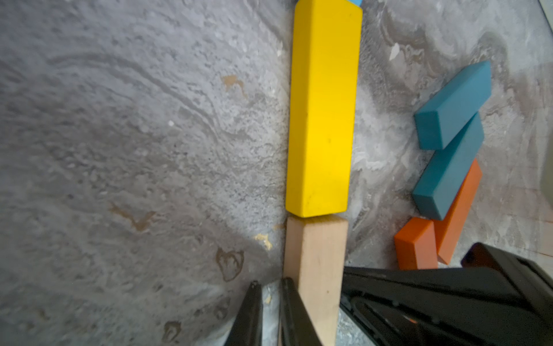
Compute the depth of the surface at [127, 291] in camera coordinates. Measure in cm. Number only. 7.0
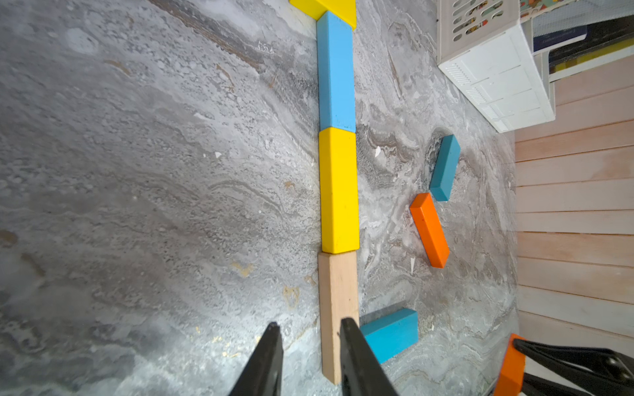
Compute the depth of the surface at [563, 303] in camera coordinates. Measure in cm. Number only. 52.3
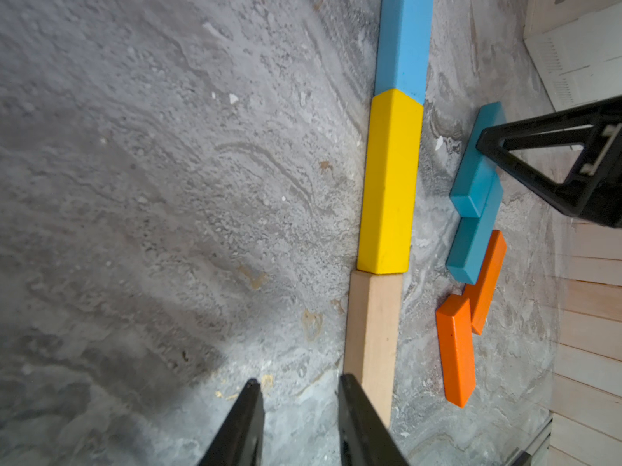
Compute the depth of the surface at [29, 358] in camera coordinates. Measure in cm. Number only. 6.7
